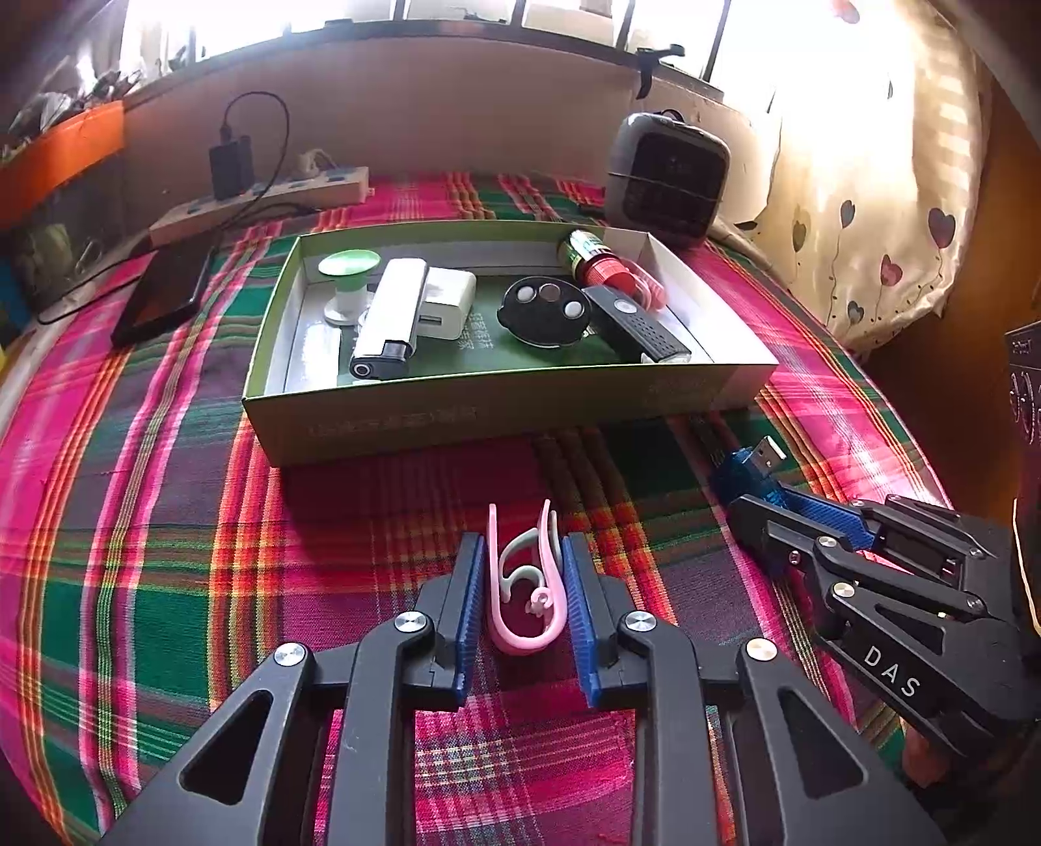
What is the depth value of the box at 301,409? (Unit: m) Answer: 0.115m.
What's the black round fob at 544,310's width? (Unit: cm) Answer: 4.5cm.
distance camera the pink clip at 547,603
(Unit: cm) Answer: 11.1cm.
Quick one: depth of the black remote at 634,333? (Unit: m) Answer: 0.188m.
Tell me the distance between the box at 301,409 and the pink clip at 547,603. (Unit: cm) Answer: 9.8cm.
